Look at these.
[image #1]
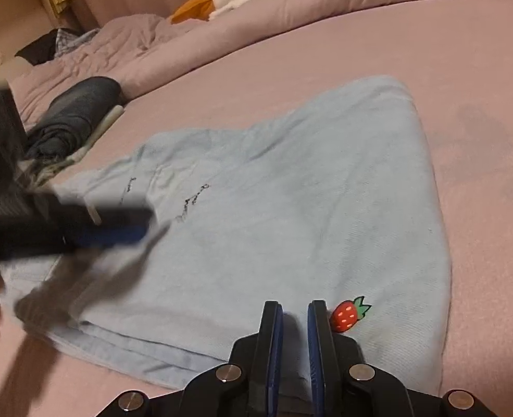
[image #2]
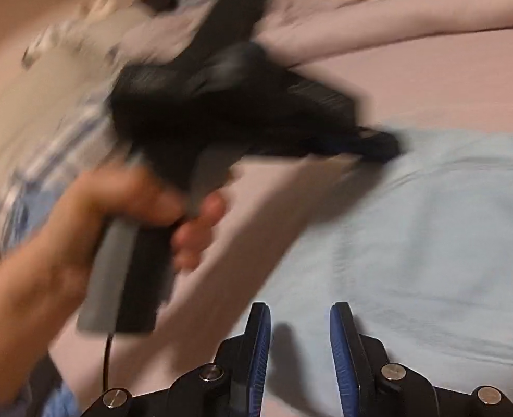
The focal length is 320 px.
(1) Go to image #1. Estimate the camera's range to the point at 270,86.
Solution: Roughly 30.8 centimetres
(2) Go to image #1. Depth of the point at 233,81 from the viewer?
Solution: Roughly 38.5 centimetres
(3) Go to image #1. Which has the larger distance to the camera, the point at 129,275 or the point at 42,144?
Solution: The point at 42,144
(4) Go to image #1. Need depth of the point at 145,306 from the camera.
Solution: Roughly 15.2 centimetres
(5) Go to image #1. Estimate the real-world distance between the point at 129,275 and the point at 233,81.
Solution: Roughly 29.0 centimetres
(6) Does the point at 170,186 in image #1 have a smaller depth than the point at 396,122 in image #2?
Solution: Yes
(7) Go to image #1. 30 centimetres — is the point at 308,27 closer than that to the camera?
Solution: No
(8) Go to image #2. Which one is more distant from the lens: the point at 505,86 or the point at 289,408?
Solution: The point at 505,86
